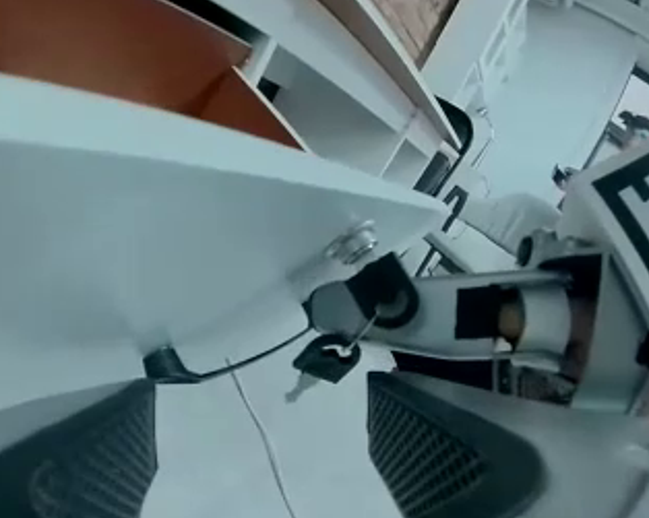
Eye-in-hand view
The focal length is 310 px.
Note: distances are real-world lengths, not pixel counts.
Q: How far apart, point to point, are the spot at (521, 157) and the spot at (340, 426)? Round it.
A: 262 cm
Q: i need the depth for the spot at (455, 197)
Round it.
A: 124 cm
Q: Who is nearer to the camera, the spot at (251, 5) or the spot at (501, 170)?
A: The spot at (251, 5)
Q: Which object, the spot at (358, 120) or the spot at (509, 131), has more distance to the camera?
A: The spot at (509, 131)
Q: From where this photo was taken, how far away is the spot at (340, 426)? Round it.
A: 77 cm
